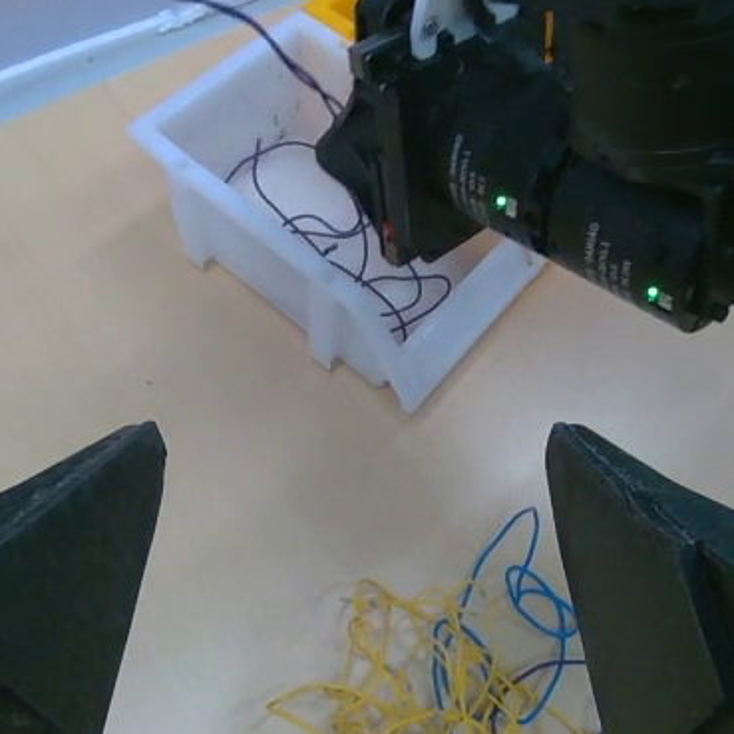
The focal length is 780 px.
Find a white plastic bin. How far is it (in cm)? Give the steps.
Location: (203, 132)
Opposite edges: (165, 103), (472, 344)
Span in the image = √((472 − 165)² + (344 − 103)²) = 390 px
Actual span ≈ 18.6 cm
Depth = focal length × actual span ÷ span in the image = 780 × 18.6 ÷ 390 = 37.2 cm
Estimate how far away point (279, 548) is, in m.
0.35
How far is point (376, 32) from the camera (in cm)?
25.9
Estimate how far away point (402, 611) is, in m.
0.35
